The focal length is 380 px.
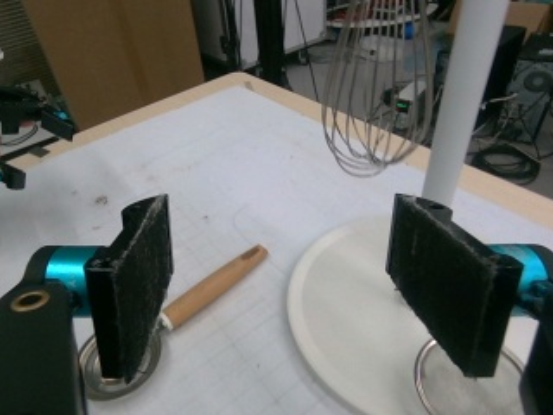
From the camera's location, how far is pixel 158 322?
31.9 centimetres

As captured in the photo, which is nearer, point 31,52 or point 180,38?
point 180,38

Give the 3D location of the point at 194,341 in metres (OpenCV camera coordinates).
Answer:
(-0.071, 0.116, 0.319)

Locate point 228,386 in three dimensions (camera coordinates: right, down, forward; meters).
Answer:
(-0.037, 0.138, 0.288)

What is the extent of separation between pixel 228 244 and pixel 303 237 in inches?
3.14

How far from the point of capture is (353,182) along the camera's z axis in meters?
0.470

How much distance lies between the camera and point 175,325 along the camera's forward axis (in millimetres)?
317

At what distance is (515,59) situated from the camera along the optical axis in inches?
63.48

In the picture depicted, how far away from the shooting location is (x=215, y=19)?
2177mm

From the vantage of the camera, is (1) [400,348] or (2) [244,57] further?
(2) [244,57]

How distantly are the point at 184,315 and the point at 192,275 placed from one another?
5.9 cm

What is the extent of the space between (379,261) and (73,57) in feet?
5.971

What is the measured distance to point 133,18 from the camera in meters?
1.716

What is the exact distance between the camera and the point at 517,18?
2087 millimetres

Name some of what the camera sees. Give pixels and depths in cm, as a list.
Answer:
- pole (464, 95): 20.3 cm

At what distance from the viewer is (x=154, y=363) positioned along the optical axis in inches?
11.39

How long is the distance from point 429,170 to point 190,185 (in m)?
0.325
